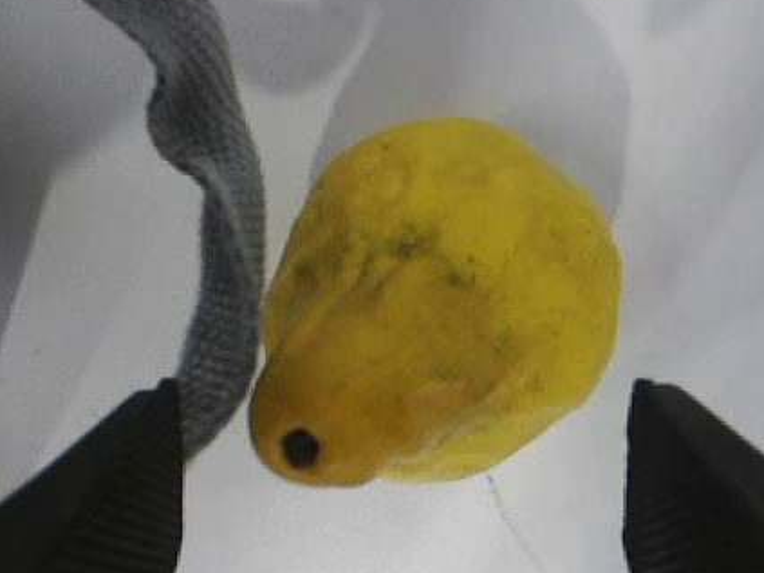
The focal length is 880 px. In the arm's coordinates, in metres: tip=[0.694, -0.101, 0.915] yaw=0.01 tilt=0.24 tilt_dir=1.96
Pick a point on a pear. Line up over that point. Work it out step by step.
Pear: at (439, 311)
Spot straight below the gripper: (408, 383)
Gap right in the image ≈ 0.005 m
Gap up in the image ≈ 0.009 m
Image right, in the arm's axes = (cos(yaw), sin(yaw)) = (cos(0.01), sin(0.01)) = (1.000, 0.010)
Image up, in the arm's axes = (-sin(yaw), cos(yaw)) = (-0.010, 1.000)
Move = gap right × image right + gap up × image up = 0.005 × (1.000, 0.010) + 0.009 × (-0.010, 1.000) = (0.005, 0.009) m
New position = tip + move = (0.694, -0.101) + (0.005, 0.009) = (0.699, -0.092) m
Length of the move = √(0.005² + 0.009²) = 0.010 m
Lined up already (within 0.02 m)? 0.010 < 0.02, so yes
